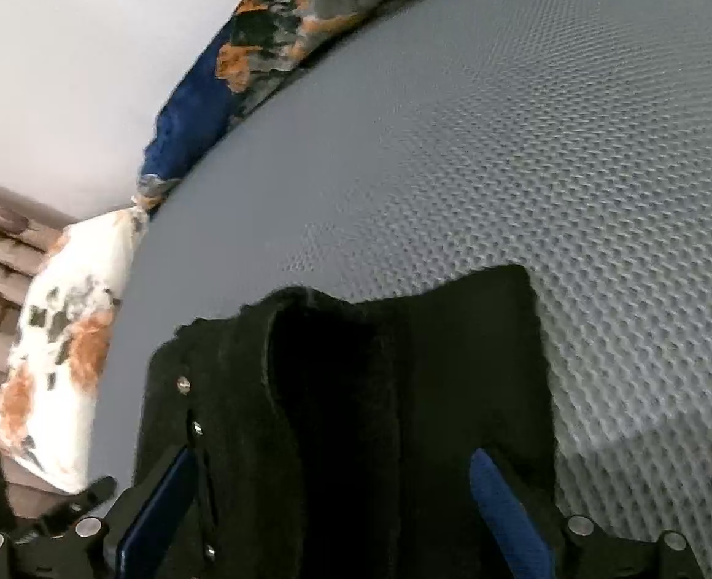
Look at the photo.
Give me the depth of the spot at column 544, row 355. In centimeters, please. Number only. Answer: 11.9
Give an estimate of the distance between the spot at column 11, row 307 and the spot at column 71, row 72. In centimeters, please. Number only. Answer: 72.9
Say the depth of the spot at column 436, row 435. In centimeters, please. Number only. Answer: 11.8
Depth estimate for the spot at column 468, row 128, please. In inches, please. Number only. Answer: 7.5
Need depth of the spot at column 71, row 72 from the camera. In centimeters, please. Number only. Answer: 46.8
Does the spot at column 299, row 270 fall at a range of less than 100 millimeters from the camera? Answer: nope
